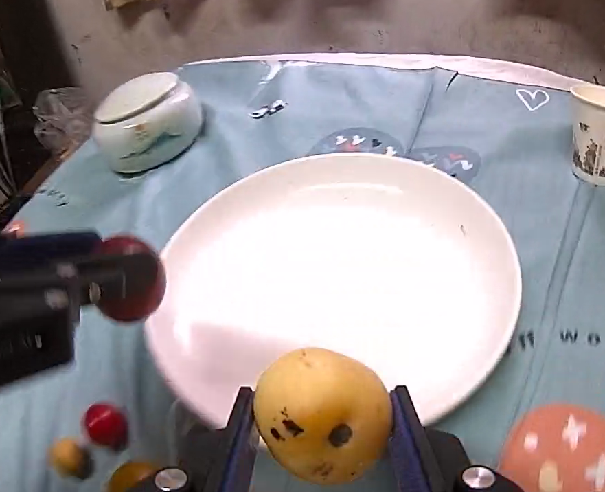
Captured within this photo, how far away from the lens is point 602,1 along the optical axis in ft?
2.131

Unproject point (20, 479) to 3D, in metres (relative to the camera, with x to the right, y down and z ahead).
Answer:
(-0.213, 0.163, 0.224)

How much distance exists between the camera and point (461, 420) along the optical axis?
21.1 centimetres

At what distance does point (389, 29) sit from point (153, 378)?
97.7cm

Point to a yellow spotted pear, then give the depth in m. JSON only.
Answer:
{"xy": [322, 422], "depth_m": 0.088}

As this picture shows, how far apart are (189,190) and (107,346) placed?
0.179m

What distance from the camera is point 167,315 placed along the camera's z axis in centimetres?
28.1

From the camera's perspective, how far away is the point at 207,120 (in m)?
0.501

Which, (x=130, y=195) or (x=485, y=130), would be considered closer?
(x=485, y=130)

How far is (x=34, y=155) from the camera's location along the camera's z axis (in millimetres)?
1409

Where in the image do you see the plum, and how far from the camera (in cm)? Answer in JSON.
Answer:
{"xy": [141, 305], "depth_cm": 17.5}

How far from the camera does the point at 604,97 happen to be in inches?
11.35

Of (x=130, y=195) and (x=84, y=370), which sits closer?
(x=84, y=370)

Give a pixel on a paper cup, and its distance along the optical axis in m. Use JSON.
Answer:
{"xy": [601, 134], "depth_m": 0.289}

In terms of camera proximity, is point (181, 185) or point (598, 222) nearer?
point (598, 222)

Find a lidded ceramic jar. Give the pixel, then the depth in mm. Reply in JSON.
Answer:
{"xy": [147, 122], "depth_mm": 421}

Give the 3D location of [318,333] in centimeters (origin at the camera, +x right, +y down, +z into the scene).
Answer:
(1.0, 5.6, 26.8)

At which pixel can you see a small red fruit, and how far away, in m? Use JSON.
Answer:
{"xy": [106, 422], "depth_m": 0.232}

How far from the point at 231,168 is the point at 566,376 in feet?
1.151

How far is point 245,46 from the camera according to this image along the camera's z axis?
1.115 metres

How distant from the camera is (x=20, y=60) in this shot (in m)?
1.167

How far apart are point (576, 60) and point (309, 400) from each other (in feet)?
3.508
